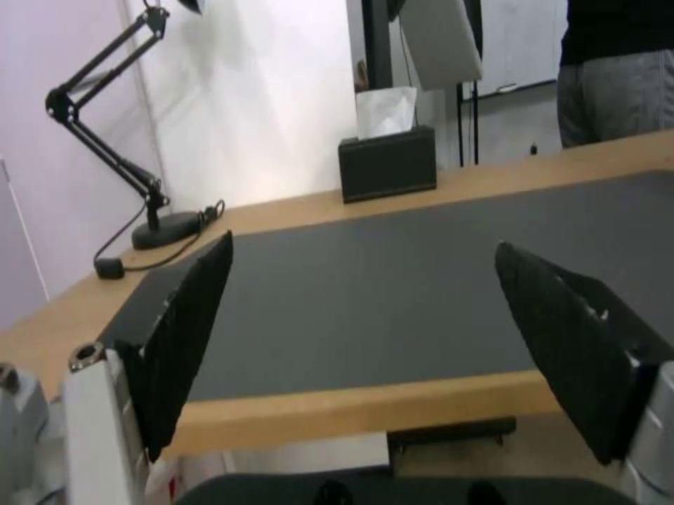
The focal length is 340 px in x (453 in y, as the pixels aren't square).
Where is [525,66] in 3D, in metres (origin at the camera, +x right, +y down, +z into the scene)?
(1.453, -1.093, 2.593)

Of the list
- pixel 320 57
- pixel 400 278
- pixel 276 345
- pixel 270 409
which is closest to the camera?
pixel 270 409

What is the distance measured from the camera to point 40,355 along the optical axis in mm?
395

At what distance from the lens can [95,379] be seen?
70 millimetres

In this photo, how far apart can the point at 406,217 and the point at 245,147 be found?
18.88 inches

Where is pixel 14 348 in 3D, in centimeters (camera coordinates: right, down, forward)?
(-40.2, 8.7, 41.9)

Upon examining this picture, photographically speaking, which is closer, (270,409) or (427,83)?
(270,409)

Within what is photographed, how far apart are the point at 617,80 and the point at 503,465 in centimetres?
96.1

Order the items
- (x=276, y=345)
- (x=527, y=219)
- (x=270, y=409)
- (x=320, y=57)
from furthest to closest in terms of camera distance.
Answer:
(x=320, y=57), (x=527, y=219), (x=276, y=345), (x=270, y=409)

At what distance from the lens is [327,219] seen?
0.65 m

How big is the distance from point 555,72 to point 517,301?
10.324 ft

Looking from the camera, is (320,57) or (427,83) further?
(427,83)

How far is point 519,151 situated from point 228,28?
2.71 m

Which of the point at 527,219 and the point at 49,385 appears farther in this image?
the point at 527,219

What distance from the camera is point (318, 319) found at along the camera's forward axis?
356 millimetres

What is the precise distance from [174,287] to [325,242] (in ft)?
1.48

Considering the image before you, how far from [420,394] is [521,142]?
120.48 inches

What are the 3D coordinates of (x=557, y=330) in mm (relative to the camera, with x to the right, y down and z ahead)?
(60, 15, 91)

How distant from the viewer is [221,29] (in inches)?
31.66

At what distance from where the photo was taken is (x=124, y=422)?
7.1 cm

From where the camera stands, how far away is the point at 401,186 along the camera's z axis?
70.0cm

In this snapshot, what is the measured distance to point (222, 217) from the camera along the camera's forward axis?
80.9 centimetres

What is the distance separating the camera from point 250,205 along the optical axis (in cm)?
87.9
